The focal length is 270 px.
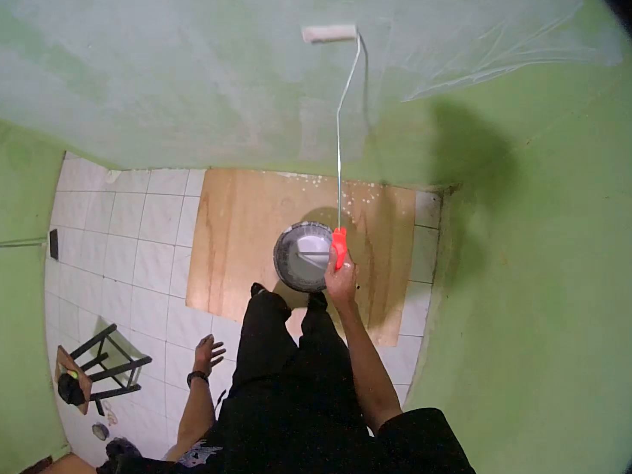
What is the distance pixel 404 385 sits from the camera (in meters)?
1.323

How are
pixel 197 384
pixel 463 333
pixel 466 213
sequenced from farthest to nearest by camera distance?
1. pixel 466 213
2. pixel 463 333
3. pixel 197 384

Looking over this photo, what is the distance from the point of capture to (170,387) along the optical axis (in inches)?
51.44

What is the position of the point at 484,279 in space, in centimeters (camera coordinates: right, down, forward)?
(66.6, 15.5, 87.5)

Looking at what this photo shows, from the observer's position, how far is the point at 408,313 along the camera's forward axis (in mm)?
1320

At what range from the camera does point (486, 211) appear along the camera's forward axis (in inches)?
36.22

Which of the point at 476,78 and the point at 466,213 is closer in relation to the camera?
the point at 476,78

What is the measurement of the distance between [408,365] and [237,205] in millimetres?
1323

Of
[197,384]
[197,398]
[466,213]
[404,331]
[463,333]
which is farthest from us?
[404,331]

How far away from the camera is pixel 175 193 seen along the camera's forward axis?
1.440 meters

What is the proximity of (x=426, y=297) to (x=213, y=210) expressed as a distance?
1.287 meters

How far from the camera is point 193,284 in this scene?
137.0cm

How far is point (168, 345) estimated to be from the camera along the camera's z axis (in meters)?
1.339

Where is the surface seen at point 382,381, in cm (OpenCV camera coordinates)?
(13.1, 26.5, 43.2)

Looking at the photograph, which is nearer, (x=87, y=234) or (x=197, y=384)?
(x=197, y=384)

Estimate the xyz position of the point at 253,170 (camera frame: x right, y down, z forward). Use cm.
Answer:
(-34.0, -37.2, 141.0)

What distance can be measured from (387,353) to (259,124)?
1.289 meters

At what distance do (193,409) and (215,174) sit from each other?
1326mm

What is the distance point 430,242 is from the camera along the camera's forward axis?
1.368 metres

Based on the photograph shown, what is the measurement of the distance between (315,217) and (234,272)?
53.6 centimetres

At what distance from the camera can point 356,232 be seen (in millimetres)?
1393

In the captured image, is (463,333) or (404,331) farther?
(404,331)

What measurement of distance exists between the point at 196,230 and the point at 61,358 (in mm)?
1117
